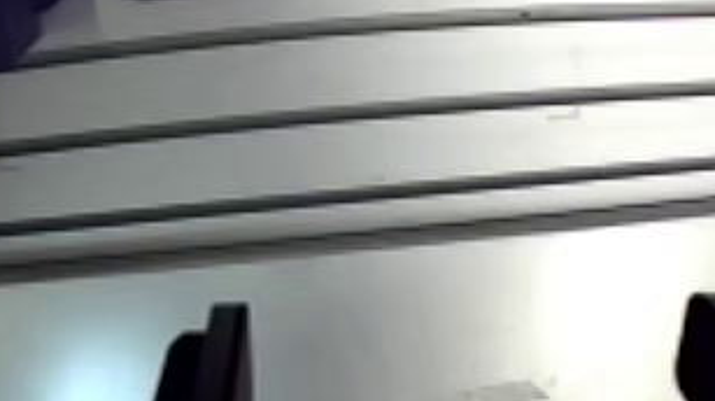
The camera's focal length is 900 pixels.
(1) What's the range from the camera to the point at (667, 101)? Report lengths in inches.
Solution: It's 20.7 inches away.
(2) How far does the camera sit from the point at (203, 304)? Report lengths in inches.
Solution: I'd say 20.9 inches.
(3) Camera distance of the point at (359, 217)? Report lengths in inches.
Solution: The camera is 20.9 inches from the point at (359, 217).
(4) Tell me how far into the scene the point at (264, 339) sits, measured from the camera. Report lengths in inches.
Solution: 21.4 inches from the camera.
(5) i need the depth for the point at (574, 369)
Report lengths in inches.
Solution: 22.7 inches.
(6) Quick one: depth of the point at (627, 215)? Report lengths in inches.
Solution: 21.5 inches or so.
